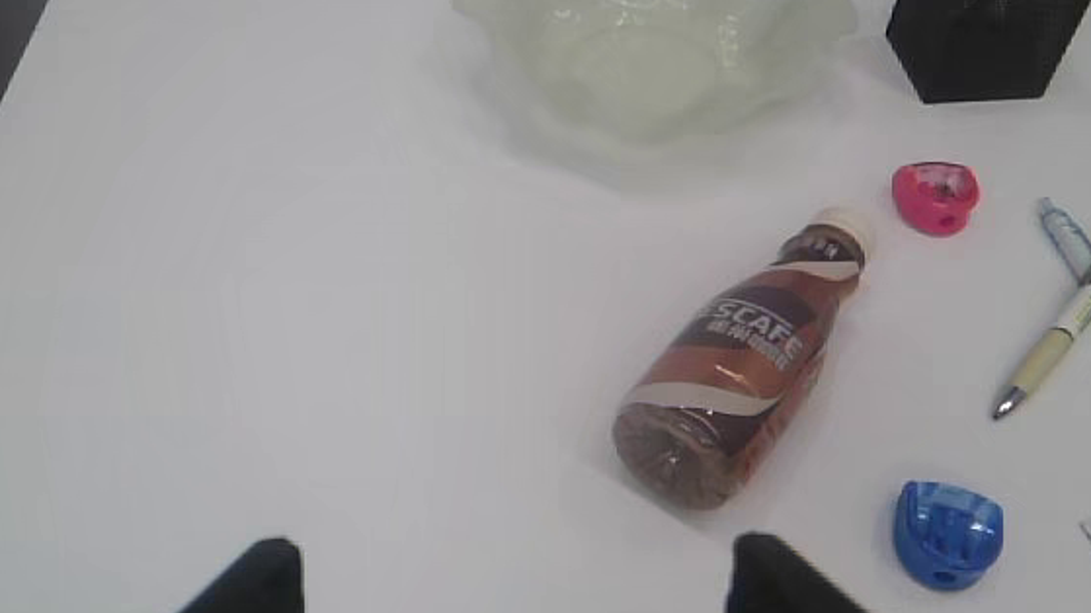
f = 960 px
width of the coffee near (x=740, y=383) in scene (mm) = 54
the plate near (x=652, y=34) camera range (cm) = 60.3
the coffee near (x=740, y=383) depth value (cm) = 36.7
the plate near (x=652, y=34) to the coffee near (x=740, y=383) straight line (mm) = 316
